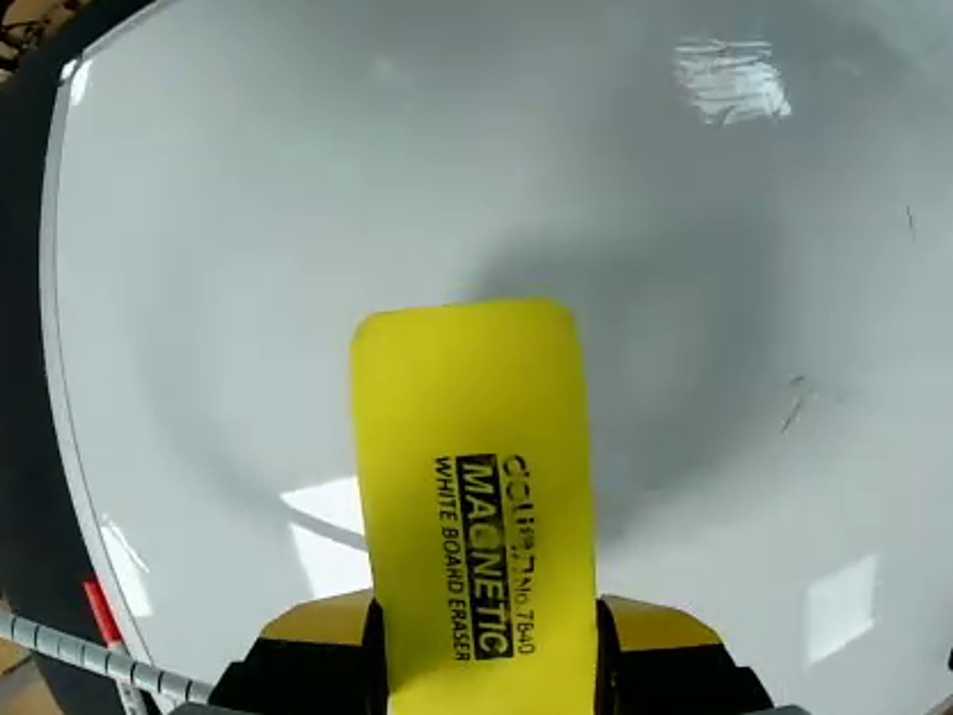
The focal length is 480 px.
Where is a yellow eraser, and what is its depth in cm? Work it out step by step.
Pixel: (466, 390)
Edge pixels: (367, 542), (591, 525)
Span in the image = sqrt((591 - 367)^2 + (542 - 525)^2) = 225 px
Real span ≈ 4.7 cm
Depth = focal length * real span / span in the image = 480 * 4.7 / 225 = 10.0 cm
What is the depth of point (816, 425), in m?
0.168
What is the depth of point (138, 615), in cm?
18.2
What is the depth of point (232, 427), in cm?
17.6
